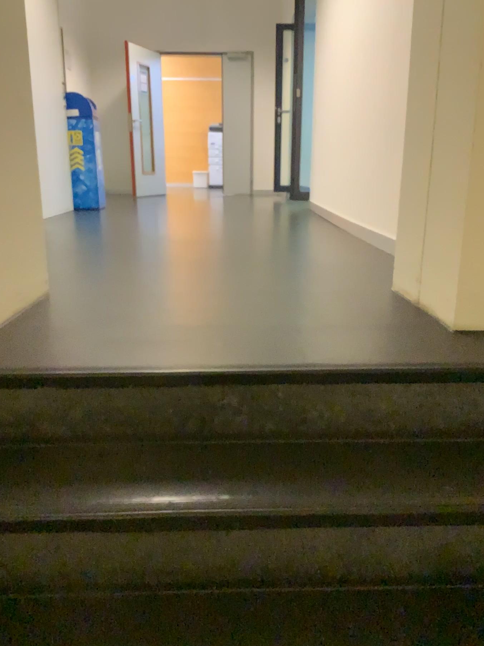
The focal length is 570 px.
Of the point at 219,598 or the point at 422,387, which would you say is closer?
the point at 219,598

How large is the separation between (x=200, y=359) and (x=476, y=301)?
28.9 inches

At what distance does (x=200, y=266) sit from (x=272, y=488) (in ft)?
5.06

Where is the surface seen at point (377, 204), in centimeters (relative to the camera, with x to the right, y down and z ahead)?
(74, -64, 313)

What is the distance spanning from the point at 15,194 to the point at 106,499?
0.98 meters

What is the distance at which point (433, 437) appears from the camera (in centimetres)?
128

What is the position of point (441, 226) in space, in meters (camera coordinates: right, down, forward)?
(0.57, -0.27, 1.63)

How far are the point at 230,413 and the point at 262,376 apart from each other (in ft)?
0.37

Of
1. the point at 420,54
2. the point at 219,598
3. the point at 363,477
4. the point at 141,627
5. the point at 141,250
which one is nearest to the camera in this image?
the point at 141,627

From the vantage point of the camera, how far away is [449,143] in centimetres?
156

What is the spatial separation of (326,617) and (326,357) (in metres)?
0.54

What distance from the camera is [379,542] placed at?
1061 mm

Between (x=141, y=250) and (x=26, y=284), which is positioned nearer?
(x=26, y=284)

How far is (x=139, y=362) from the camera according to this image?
4.22ft

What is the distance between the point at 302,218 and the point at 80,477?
3738mm

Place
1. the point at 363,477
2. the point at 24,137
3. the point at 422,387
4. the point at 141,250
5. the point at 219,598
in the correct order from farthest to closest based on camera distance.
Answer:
the point at 141,250 → the point at 24,137 → the point at 422,387 → the point at 363,477 → the point at 219,598

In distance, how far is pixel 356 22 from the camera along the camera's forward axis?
3.73 m

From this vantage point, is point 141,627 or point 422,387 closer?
point 141,627

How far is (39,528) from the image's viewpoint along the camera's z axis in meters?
1.03

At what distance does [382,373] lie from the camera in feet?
4.10

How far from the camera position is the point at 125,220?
4.20 m

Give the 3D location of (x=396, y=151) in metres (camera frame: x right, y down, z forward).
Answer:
(0.75, -0.83, 2.78)

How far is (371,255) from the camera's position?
2876mm
